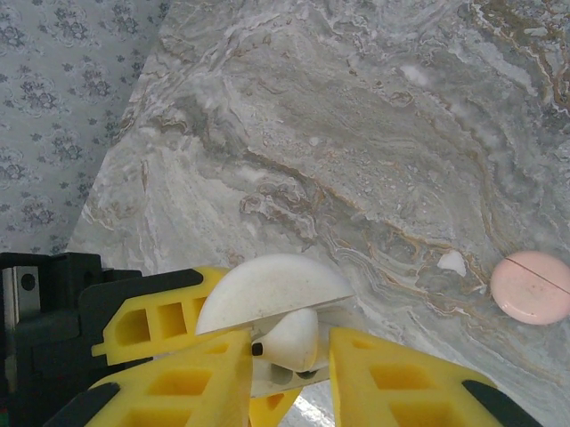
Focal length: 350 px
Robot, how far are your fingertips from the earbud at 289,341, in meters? 0.005
